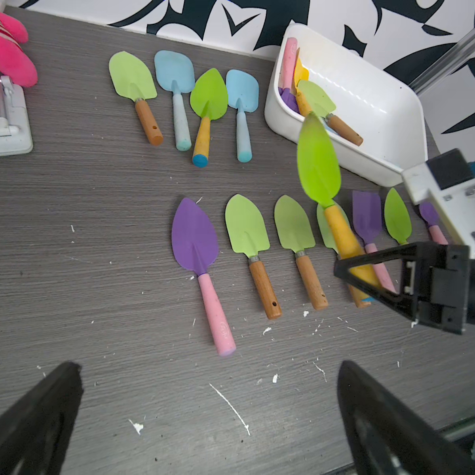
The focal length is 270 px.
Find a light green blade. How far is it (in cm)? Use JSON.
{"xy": [246, 228], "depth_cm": 43.7}
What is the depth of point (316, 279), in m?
0.417
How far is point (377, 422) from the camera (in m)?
0.073
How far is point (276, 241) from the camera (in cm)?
45.0
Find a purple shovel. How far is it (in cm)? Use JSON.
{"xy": [367, 208], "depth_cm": 51.5}
